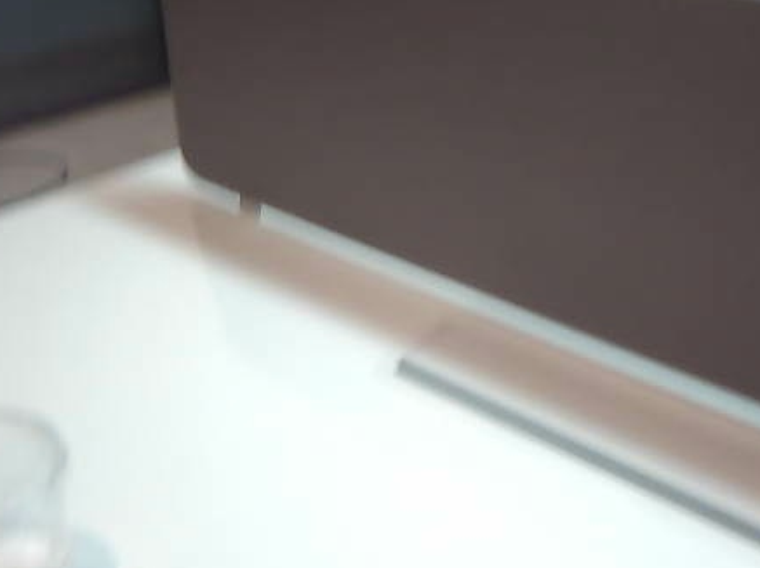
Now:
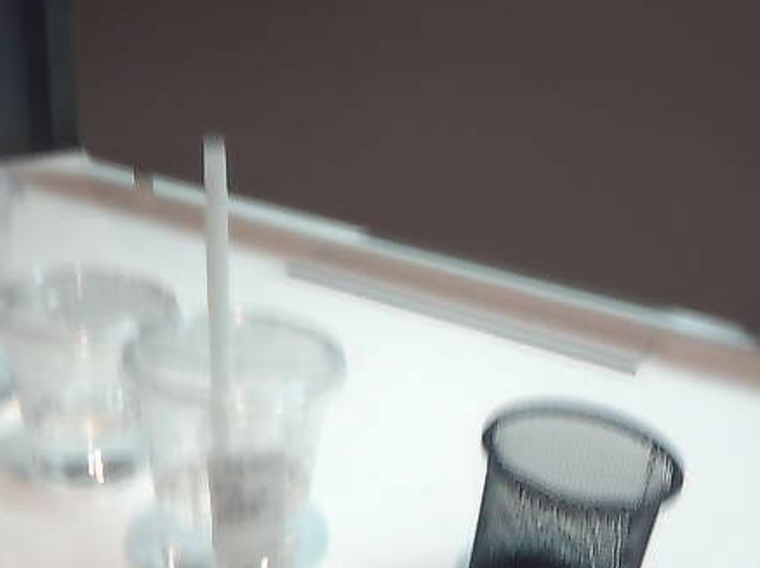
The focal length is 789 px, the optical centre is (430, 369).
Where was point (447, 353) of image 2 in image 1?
[583, 542]
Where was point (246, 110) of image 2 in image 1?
[361, 155]
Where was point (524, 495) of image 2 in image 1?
out of view
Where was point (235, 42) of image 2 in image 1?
[349, 79]
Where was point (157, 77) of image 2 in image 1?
[264, 106]
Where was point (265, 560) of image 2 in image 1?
out of view
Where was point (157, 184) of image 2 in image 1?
[265, 213]
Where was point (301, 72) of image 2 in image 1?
[424, 122]
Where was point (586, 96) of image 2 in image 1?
out of view
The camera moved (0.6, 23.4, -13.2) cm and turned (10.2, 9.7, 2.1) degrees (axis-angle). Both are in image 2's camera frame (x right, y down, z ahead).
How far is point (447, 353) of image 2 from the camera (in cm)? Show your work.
Match in image 1: (583, 542)
Lens distortion: small
Without the rotation = (583, 542) rotated by (-10.2, -9.7, -2.1) degrees = (461, 688)
Shift in y = 688 - 353 = 335 px
Pixels from centre = 688 - 369 = 319 px
Depth = (focal length * move down - pixels from centre * move ahead) / shift = (789 * 23.4 - 319 * (-13.2)) / 335 = (18462.6 - (-4210.8)) / 335 = 22673.4 / 335 = 67.7 cm
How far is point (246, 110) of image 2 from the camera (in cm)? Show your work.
Match in image 1: (361, 155)
Lens distortion: small
Without the rotation = (361, 155) rotated by (-10.2, -9.7, -2.1) degrees = (222, 302)
Shift in y = 302 - 110 = 192 px
Pixels from centre = 302 - 369 = -67 px
Depth = (focal length * move down - pixels from centre * move ahead) / shift = (789 * 23.4 - (-67) * (-13.2)) / 192 = (18462.6 - 884.4) / 192 = 17578.2 / 192 = 91.6 cm
